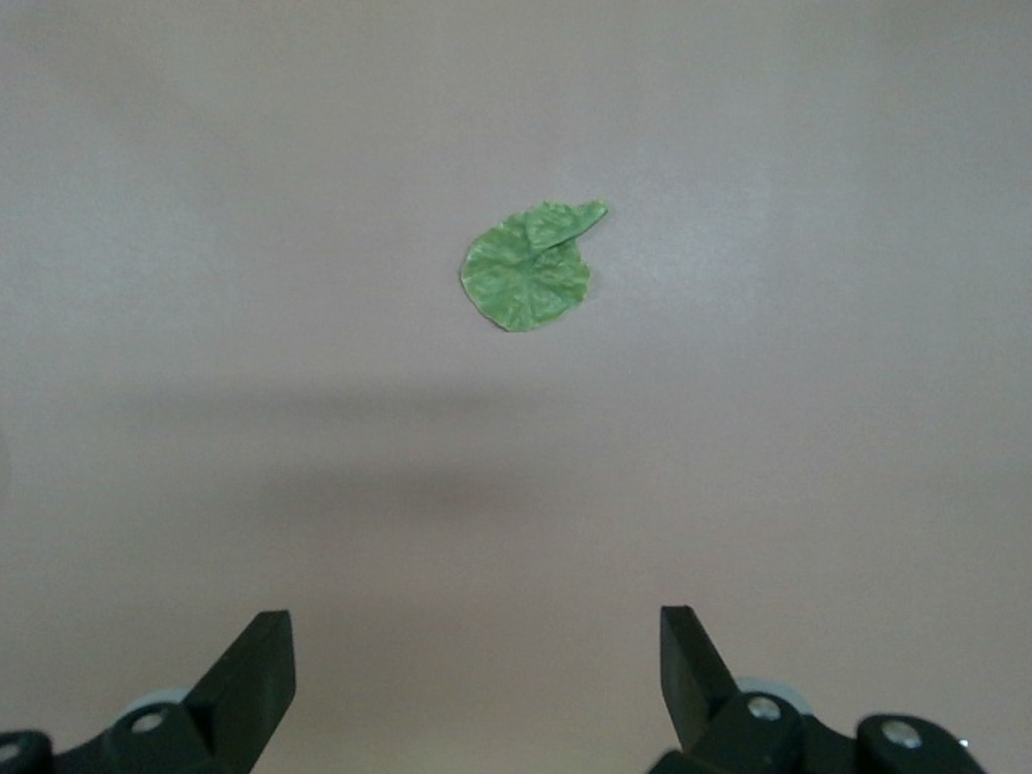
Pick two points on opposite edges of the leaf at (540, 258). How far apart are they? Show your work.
Physical span ≈ 9.9 cm
Opposite edges: (517, 213), (566, 309)
Span in the image = √((566 − 517)² + (309 − 213)²) = 108 px
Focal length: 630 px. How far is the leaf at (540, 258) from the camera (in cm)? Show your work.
Depth = focal length × physical span ÷ span in the image = 630 × 9.9 ÷ 108 = 57.8 cm
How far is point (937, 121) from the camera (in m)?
0.55
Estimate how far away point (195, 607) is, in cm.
63.9
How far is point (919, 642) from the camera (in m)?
0.62
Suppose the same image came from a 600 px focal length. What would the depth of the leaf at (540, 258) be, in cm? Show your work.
Depth = focal length × physical span ÷ span in the image = 600 × 9.9 ÷ 108 = 55.0 cm
